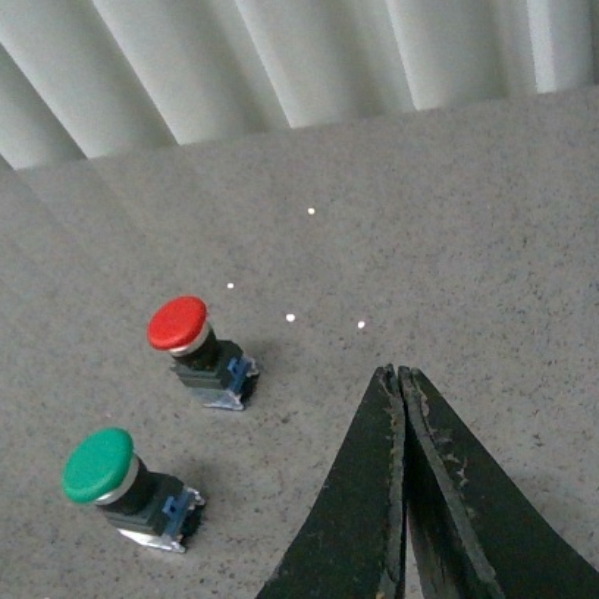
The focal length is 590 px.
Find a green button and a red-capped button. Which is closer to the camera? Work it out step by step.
Green button: pixel (99, 463), depth ~ 27.7 cm
Red-capped button: pixel (176, 323), depth ~ 33.3 cm
Comparison: 27.7 < 33.3
Closer: green button
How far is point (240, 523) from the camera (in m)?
0.315
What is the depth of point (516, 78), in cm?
56.4
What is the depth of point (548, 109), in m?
0.499
